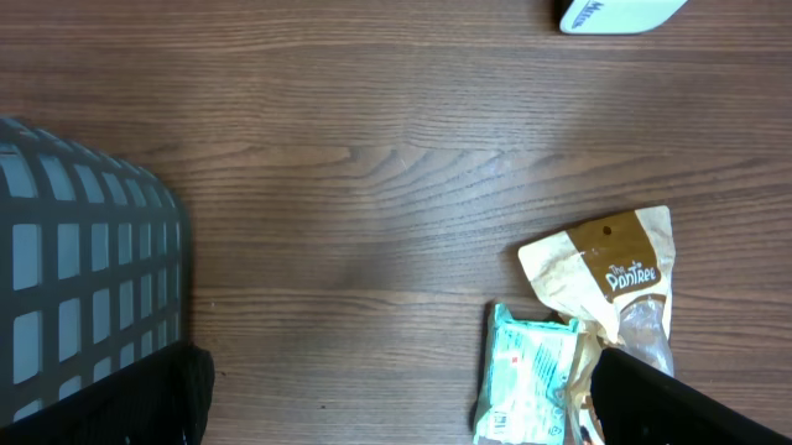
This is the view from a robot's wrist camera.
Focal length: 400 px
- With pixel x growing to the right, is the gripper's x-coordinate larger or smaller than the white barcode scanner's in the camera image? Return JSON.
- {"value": "smaller"}
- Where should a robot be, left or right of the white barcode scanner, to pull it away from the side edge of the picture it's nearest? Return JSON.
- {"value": "left"}
